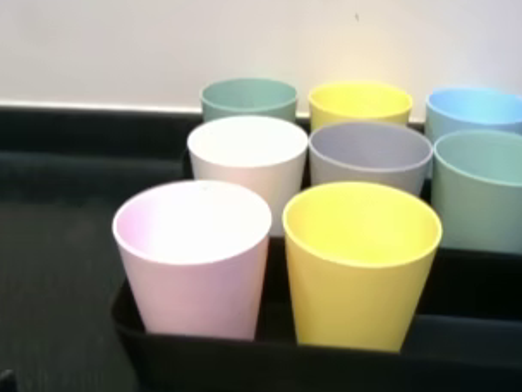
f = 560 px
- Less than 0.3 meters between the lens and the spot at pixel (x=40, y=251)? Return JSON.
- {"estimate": false}
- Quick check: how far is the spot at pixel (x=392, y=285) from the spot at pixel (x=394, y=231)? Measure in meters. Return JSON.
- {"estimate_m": 0.061}
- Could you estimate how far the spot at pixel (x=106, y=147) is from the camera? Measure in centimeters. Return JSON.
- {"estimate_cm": 58.4}
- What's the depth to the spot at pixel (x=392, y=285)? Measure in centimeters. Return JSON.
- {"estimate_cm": 27.4}
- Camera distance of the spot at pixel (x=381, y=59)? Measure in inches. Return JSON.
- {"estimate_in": 21.7}
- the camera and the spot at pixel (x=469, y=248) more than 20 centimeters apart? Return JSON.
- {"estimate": true}
